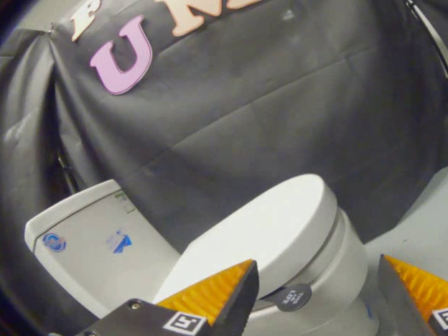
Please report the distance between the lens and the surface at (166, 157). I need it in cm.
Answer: ~86.8 centimeters
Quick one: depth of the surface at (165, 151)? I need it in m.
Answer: ~0.865 meters
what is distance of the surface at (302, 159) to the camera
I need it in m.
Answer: ~0.724 meters
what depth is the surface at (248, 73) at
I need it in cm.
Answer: ~72.9 centimeters
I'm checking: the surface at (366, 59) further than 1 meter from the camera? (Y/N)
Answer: N
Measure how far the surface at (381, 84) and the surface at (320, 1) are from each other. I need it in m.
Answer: ~0.433 meters
